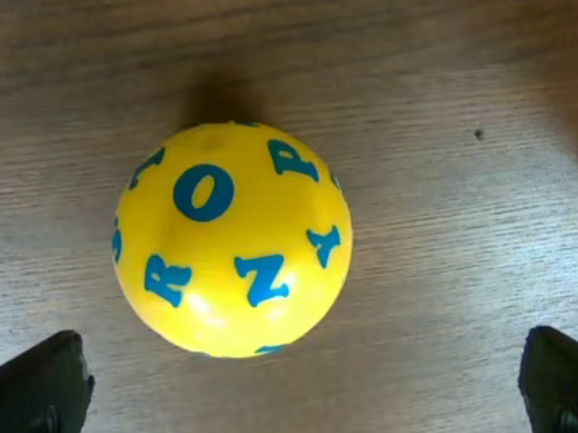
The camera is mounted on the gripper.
How wide is the ball at (x=235, y=228), for grasping purposes? Answer: Roughly 6.2 cm
How far back from the lens is the ball at (x=235, y=228)? Answer: Roughly 11.6 cm
